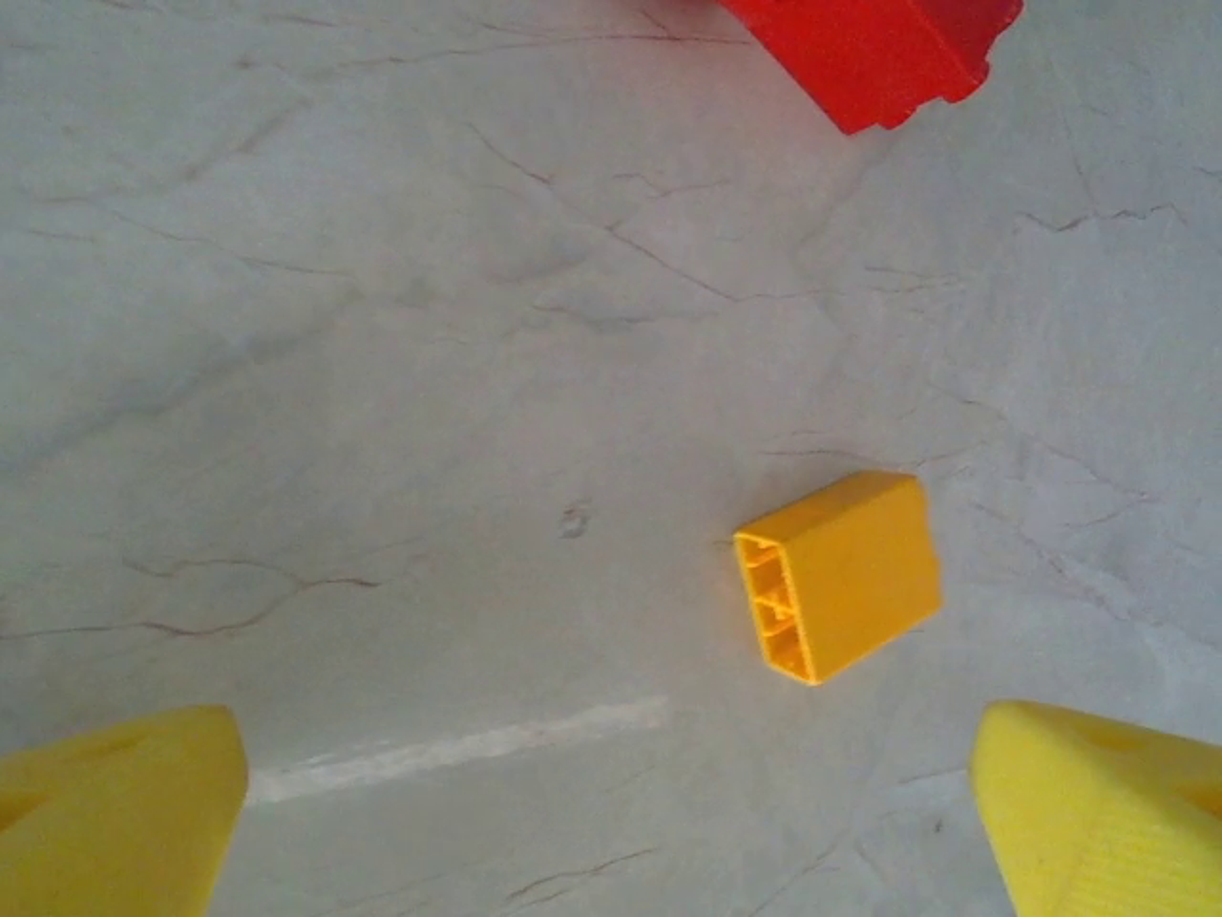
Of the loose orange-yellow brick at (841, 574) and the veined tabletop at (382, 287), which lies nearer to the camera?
The veined tabletop.
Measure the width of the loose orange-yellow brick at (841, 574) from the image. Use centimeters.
Approximately 4.1 centimeters.
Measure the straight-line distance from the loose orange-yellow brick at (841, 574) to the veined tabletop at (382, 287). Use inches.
Approximately 4.0 inches.
